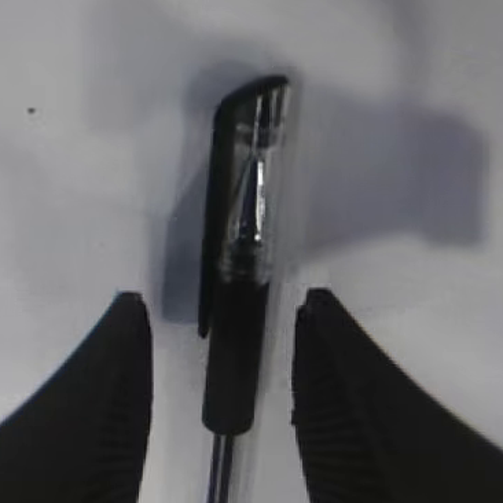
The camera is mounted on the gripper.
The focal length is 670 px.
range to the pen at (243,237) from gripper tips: 1.4 cm
